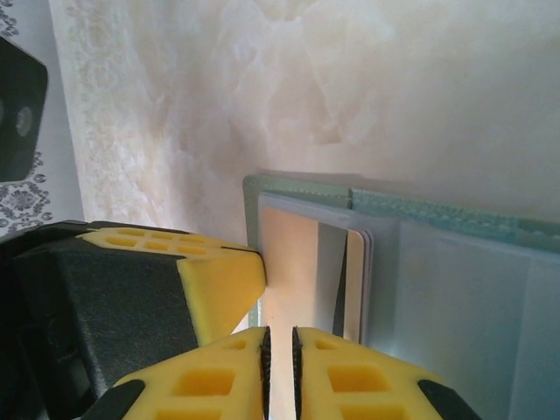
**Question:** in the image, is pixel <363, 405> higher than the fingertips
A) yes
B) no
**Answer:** B) no

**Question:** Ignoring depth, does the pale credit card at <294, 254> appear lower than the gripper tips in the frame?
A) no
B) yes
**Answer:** A) no

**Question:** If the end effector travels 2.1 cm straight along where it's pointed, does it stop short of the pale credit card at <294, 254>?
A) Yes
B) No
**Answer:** A) Yes

